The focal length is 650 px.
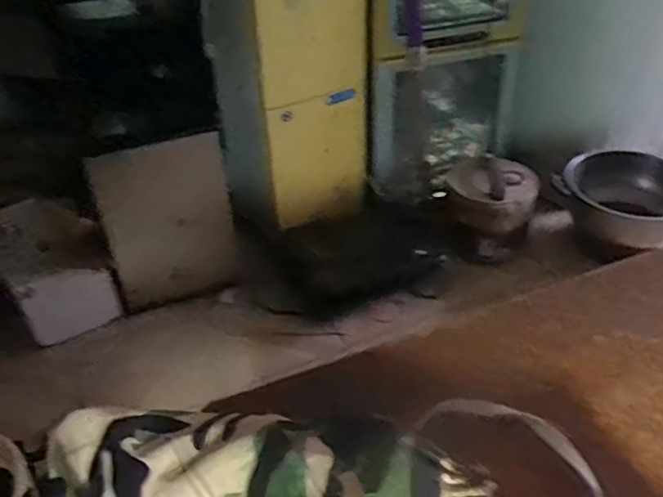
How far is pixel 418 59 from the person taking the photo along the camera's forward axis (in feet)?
4.869

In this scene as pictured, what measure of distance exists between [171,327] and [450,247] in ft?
2.370

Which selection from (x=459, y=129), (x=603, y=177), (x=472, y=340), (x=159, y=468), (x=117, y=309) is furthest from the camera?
(x=459, y=129)

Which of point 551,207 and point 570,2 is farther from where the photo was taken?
point 551,207

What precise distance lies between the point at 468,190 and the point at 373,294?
0.372 metres

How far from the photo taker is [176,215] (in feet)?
4.551

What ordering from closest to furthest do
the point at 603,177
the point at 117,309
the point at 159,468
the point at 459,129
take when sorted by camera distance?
the point at 159,468, the point at 117,309, the point at 603,177, the point at 459,129

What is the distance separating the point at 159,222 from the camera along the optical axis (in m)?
1.372

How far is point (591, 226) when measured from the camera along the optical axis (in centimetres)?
180.0

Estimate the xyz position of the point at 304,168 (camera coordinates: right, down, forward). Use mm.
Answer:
(-69, -204, 1677)

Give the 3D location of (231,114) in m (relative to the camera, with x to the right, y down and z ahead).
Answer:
(-0.197, -0.266, 1.294)

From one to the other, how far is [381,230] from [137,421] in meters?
1.438

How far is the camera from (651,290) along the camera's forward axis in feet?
1.633

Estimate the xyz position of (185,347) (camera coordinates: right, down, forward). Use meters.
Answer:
(-0.349, 0.235, 1.559)

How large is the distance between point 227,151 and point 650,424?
41.21 inches

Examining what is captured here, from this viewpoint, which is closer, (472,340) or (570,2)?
(472,340)

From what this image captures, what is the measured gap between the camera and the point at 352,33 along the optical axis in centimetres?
142.6

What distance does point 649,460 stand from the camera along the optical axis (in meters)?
0.393

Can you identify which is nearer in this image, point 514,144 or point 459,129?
point 514,144

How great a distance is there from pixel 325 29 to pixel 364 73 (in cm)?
16.9

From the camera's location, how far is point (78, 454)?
13.06 inches

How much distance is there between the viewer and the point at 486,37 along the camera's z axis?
158.5cm

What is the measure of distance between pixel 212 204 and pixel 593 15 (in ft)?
3.493
